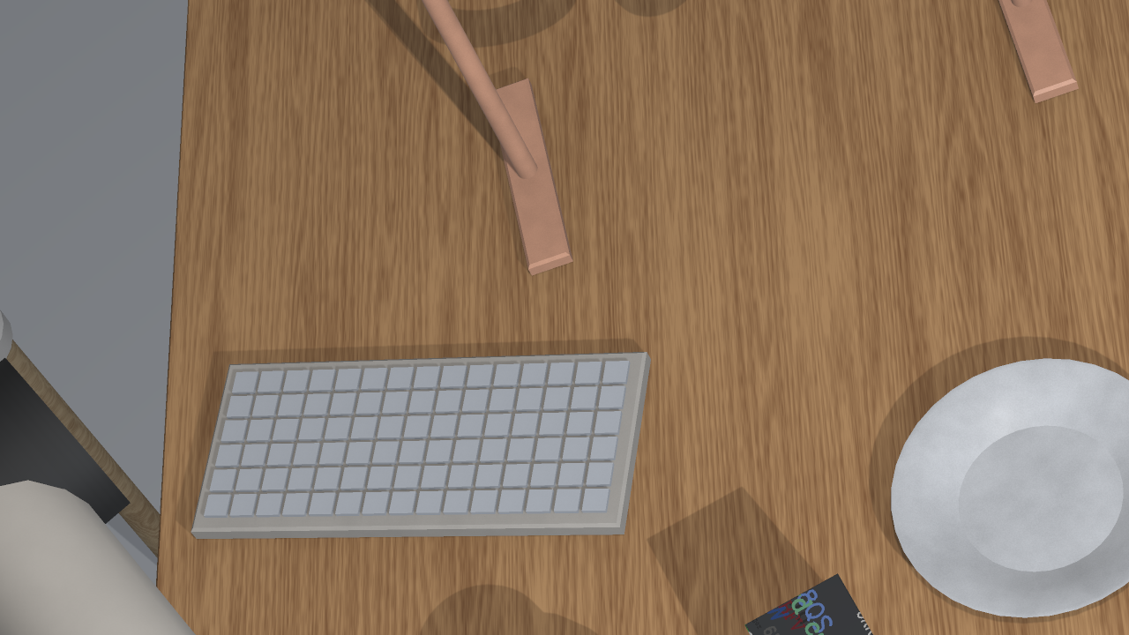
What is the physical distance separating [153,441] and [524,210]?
1040 millimetres

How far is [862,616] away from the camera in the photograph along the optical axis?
73.43 inches

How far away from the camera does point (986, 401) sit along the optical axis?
199.3 centimetres

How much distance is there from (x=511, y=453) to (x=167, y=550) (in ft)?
0.818

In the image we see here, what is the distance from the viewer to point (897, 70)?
216.8 centimetres

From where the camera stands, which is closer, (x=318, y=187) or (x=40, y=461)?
(x=40, y=461)

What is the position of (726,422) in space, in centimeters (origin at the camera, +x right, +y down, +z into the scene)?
(10.5, 6.8, 205.9)

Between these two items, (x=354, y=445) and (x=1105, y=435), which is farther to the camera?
(x=354, y=445)

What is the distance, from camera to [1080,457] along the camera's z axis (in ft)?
6.443

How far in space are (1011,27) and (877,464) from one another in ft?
1.094

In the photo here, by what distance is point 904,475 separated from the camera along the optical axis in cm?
197.7

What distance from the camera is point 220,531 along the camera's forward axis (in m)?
2.119

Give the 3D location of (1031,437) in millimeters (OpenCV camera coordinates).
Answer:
(290, 75, 1981)

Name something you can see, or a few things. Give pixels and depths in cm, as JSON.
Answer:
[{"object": "keyboard", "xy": [425, 447], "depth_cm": 210.2}]

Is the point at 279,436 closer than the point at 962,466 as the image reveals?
No

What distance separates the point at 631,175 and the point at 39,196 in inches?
51.49

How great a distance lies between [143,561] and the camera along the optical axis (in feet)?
10.044

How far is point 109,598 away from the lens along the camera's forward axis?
153.1 centimetres
